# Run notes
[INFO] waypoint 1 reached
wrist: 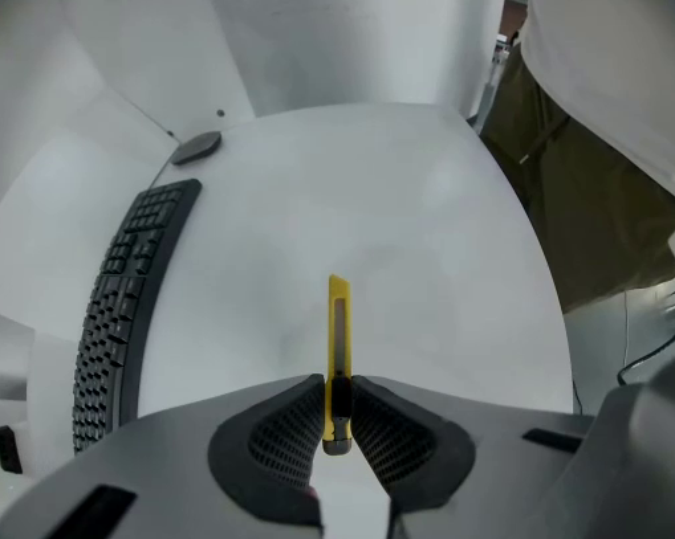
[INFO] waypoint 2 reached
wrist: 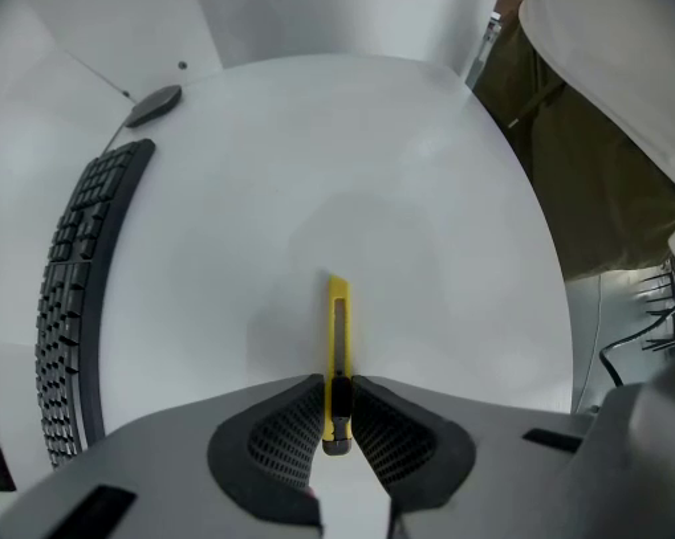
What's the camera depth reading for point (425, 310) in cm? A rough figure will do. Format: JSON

{"value_cm": 12}

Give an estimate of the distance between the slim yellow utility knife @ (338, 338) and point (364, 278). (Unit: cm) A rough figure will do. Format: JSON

{"value_cm": 4}

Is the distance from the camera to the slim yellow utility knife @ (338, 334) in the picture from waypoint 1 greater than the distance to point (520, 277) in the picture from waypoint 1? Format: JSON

{"value": false}

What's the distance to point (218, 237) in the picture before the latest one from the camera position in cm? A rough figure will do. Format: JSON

{"value_cm": 19}

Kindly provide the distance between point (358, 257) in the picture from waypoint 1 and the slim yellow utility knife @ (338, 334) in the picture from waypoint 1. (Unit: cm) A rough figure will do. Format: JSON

{"value_cm": 8}

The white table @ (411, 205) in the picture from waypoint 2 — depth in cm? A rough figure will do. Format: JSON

{"value_cm": 14}

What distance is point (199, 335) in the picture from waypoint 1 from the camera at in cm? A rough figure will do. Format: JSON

{"value_cm": 15}

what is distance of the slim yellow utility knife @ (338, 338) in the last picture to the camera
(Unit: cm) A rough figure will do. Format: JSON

{"value_cm": 11}

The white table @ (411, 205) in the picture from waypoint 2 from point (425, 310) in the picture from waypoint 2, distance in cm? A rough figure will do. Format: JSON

{"value_cm": 7}

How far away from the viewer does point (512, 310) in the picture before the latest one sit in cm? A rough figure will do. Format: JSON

{"value_cm": 14}

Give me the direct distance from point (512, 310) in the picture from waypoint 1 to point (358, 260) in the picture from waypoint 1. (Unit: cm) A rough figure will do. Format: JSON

{"value_cm": 14}

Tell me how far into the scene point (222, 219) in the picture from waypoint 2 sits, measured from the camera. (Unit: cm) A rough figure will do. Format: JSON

{"value_cm": 13}

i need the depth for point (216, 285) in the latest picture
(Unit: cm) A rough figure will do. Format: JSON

{"value_cm": 12}

